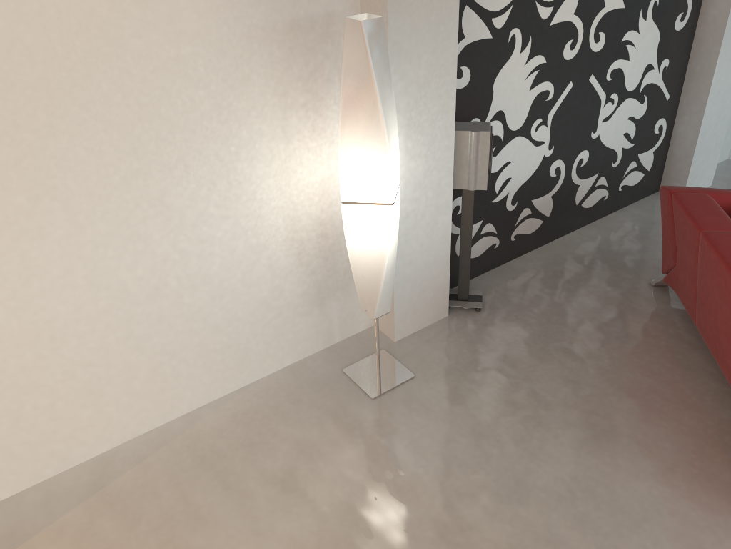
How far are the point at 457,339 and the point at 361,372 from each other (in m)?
0.60

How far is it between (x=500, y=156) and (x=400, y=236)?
931mm

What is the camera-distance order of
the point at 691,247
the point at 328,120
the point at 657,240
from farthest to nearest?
the point at 657,240, the point at 691,247, the point at 328,120

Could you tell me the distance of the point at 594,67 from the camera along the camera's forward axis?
3891 millimetres

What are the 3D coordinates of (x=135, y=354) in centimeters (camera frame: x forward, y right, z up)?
(285, -103, -36)

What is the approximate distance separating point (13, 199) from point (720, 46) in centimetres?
436

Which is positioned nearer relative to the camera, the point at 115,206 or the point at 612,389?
the point at 115,206

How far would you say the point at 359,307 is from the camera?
11.7ft

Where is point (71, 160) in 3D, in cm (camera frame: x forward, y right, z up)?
(233, -109, 42)

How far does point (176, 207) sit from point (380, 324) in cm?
143

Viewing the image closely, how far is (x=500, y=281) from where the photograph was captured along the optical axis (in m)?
4.04

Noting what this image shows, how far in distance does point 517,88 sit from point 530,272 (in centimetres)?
118

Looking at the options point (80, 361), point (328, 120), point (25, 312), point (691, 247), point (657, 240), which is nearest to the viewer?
point (25, 312)

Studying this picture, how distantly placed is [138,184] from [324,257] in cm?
105

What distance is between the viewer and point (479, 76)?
3.36 m

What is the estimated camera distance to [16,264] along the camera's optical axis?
2.38m

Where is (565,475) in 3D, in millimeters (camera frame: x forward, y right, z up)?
(2748, 866, -869)

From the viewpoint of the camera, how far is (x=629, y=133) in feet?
14.5

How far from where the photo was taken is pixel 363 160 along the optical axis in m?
2.59

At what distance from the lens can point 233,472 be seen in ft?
9.31

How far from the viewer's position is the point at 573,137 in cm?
407

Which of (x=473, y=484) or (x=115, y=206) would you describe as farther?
(x=473, y=484)
